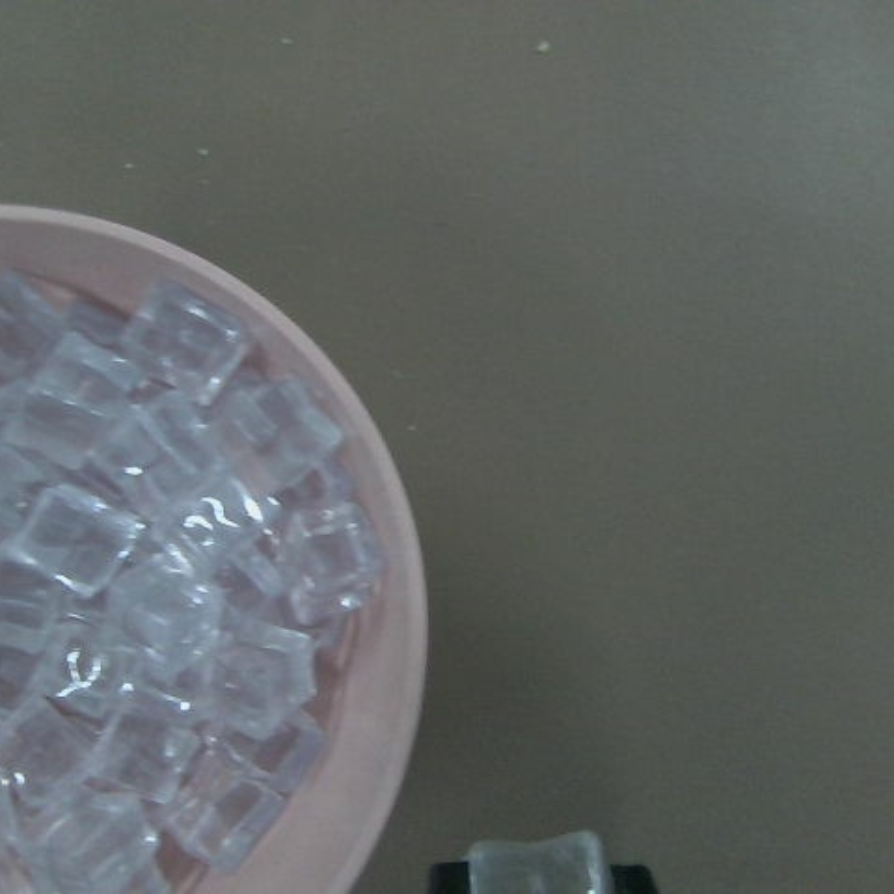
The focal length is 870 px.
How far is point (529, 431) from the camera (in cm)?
30.4
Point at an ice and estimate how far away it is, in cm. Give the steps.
Pixel: (187, 343)
Opposite edges: (137, 313), (234, 370)
Size in pixels = sqrt((234 - 137)^2 + (370 - 313)^2) = 113 px
Real size ≈ 2.7 cm
Distance = focal length * real size / size in pixels = 870 * 2.7 / 113 = 20.8 cm
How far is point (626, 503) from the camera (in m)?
0.306
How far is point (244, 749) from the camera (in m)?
0.239
